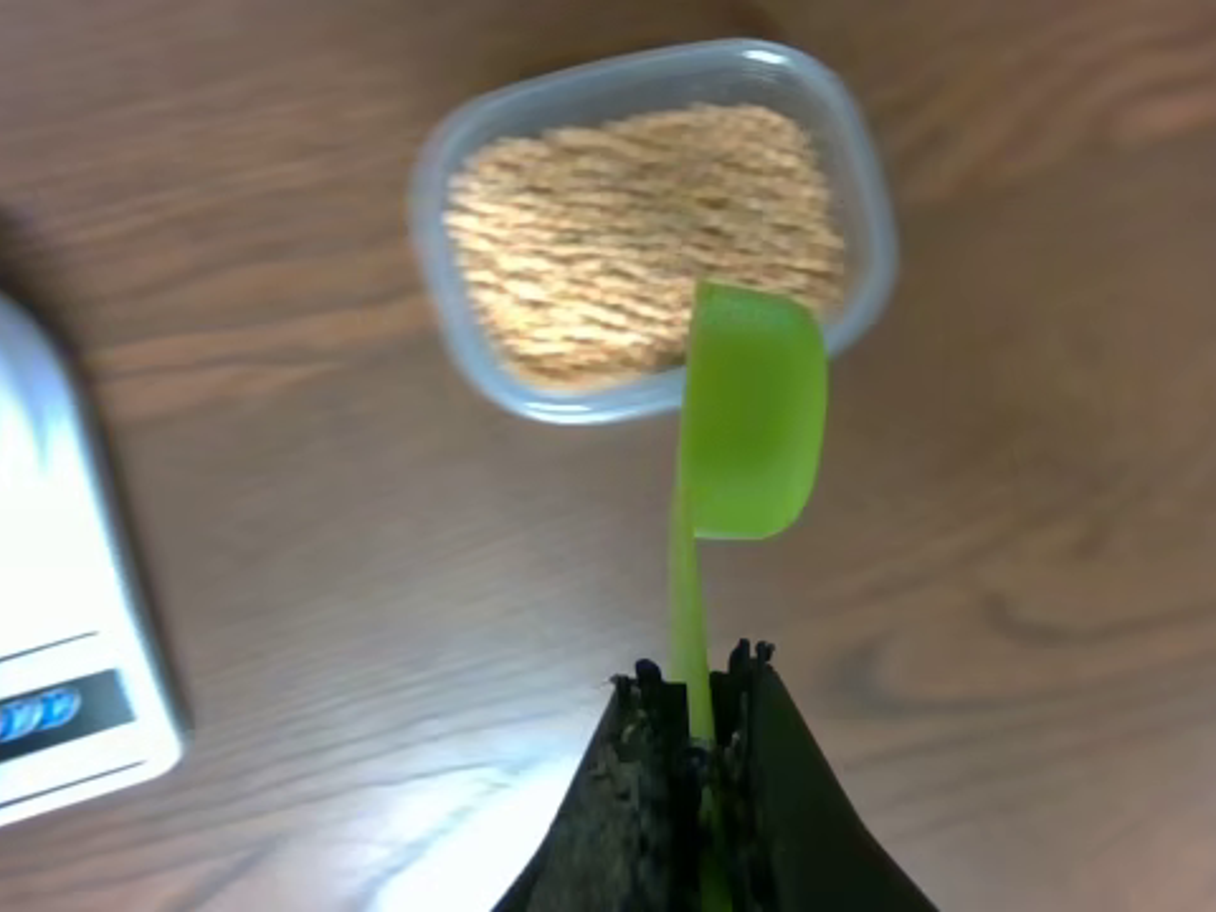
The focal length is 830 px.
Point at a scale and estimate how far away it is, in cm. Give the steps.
Pixel: (26, 723)
Edges: (26, 317), (26, 817)
Span in the image = 817 - 317 = 500 px
Real span ≈ 19.2 cm
Depth = focal length · real span / span in the image = 830 · 19.2 / 500 = 31.9 cm
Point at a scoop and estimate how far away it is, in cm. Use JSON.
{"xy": [758, 355], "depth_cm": 13.0}
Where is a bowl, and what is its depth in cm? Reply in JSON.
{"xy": [735, 72], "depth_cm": 30.1}
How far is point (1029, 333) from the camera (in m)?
0.383
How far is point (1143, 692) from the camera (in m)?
0.387
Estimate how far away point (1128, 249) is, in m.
0.390
